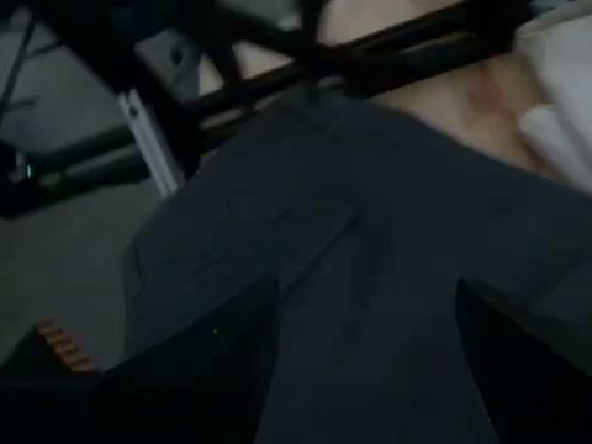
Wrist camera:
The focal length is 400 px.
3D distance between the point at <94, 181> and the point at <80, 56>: 181 mm
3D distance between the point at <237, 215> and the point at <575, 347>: 251 mm
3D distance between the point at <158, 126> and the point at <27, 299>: 1424 mm
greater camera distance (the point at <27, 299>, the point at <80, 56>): the point at <27, 299>
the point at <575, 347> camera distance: 62 mm
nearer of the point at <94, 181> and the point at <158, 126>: the point at <158, 126>
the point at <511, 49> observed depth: 394 mm
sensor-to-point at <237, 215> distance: 295 mm
